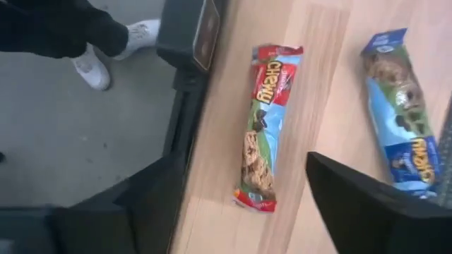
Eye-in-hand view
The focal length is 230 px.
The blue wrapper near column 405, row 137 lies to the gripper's right.
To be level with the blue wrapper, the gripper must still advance 0.059 metres.
